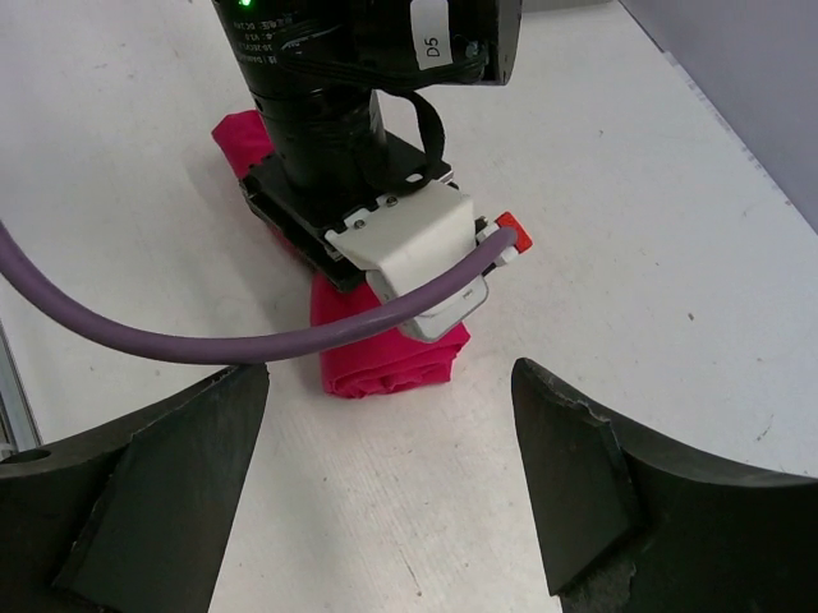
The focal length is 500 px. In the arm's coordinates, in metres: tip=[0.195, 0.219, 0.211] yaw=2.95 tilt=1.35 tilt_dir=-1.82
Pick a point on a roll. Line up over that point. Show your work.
Roll: at (385, 360)
Going straight down, the gripper lands at: (322, 469)
Error right in the picture ≈ 0.027 m
Error up in the picture ≈ 0.056 m
Picture right, in the arm's axes = (cos(yaw), sin(yaw)) = (cos(2.95), sin(2.95)) = (-0.982, 0.190)
Picture up, in the arm's axes = (-sin(yaw), cos(yaw)) = (-0.190, -0.982)
Move = error right × picture right + error up × picture up = 0.027 × (-0.982, 0.190) + 0.056 × (-0.190, -0.982) = (-0.037, -0.050) m
New position = tip + move = (0.195, 0.219) + (-0.037, -0.050) = (0.158, 0.169) m
Length of the move = √((-0.037)² + (-0.050)²) = 0.062 m
Lined up already (within 0.02 m)? 0.062 ≥ 0.02, so no
